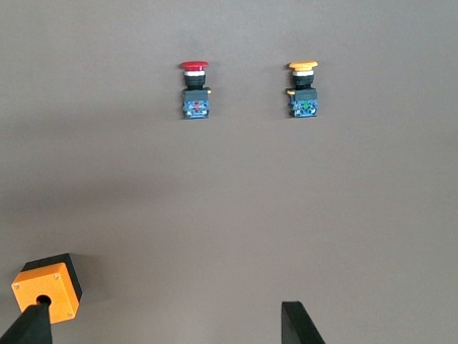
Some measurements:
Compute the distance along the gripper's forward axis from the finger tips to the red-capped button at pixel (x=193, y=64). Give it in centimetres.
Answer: 39
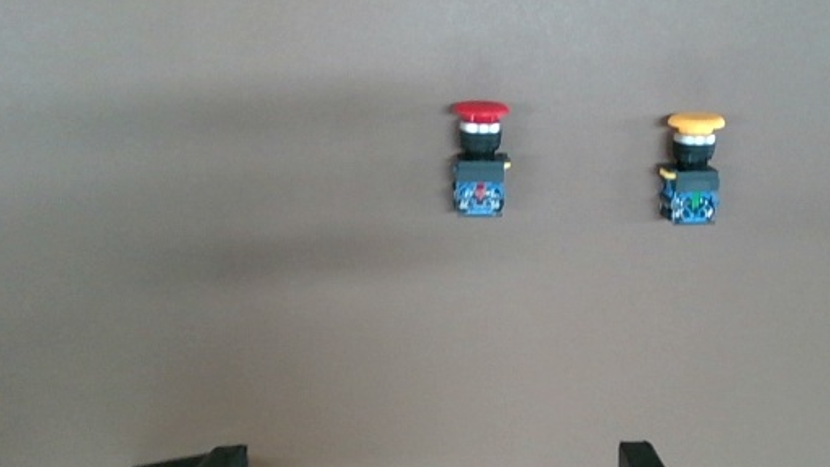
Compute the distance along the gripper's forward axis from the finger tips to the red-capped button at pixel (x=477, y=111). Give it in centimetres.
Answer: 27
